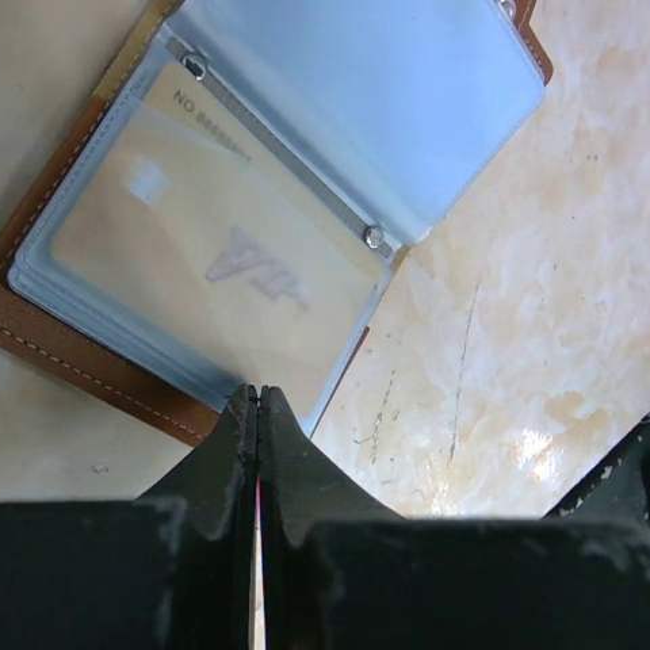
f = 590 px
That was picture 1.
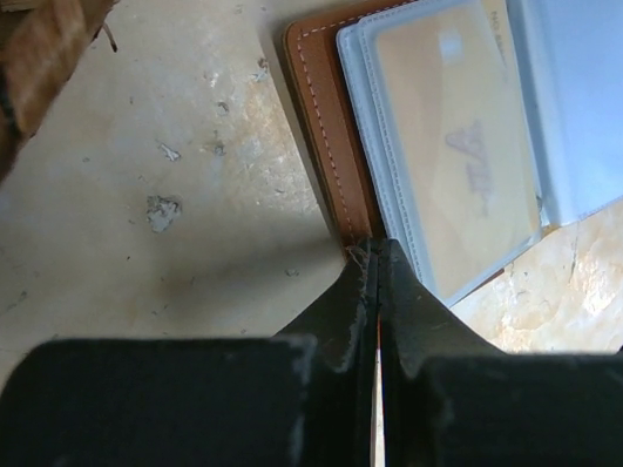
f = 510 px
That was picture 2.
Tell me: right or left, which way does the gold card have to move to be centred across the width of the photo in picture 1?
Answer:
right
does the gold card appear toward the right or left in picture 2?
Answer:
right
